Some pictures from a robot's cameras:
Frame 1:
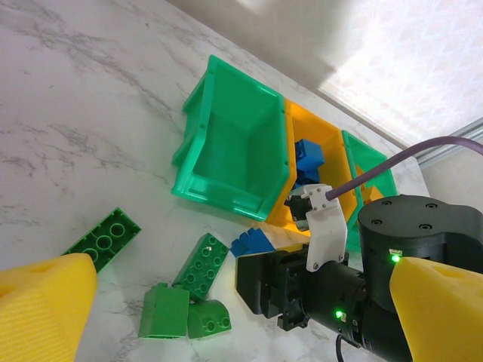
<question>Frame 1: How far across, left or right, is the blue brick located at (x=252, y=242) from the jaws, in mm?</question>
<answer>Around 10 mm right.</answer>
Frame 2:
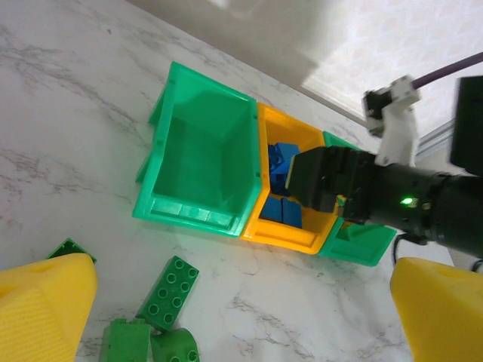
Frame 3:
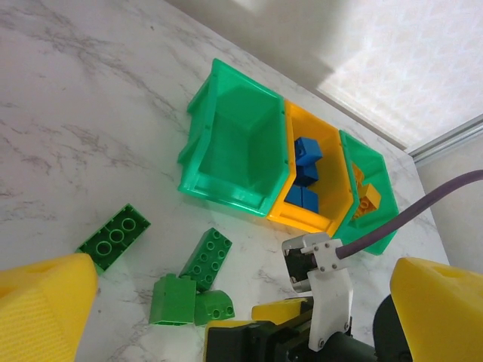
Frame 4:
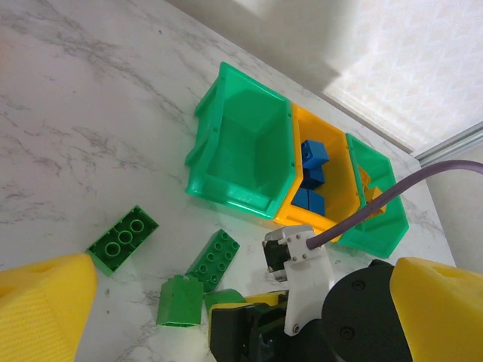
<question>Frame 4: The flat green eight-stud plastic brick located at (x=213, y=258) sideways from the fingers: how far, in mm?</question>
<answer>My estimate is 33 mm left.</answer>
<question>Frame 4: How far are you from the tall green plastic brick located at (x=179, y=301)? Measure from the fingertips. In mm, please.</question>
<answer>My estimate: 198 mm.</answer>
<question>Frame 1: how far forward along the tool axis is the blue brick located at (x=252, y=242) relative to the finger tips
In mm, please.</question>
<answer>Roughly 189 mm ahead of the tips.</answer>
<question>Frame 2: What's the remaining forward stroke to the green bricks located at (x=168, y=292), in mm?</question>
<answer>About 117 mm, forward only.</answer>
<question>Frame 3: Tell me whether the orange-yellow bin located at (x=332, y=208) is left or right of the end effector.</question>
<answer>Easy: right.</answer>
